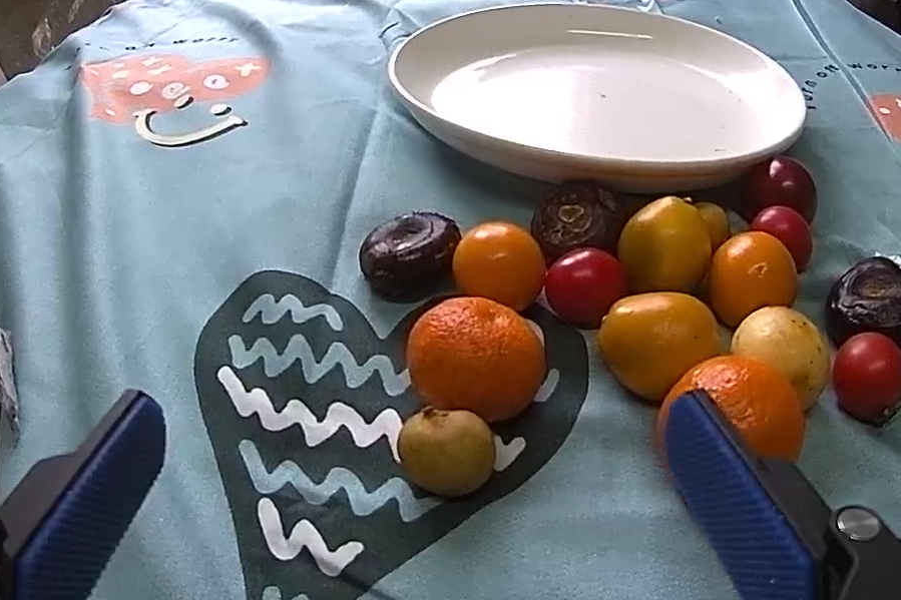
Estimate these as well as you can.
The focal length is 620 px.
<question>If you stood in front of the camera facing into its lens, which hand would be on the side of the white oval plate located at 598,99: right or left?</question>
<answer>Left</answer>
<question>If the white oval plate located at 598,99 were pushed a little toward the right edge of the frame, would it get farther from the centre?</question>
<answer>Yes</answer>
